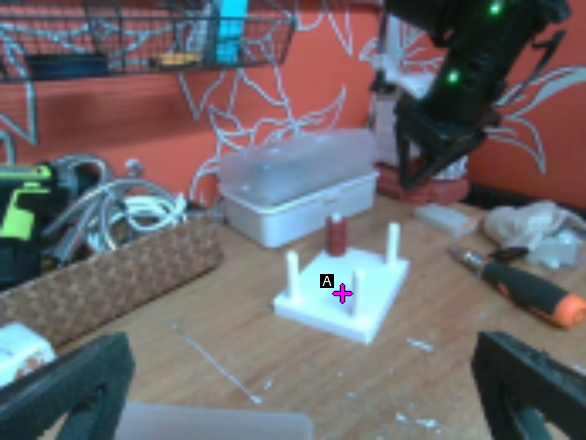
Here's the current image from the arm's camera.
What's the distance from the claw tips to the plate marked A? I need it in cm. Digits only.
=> 34.0
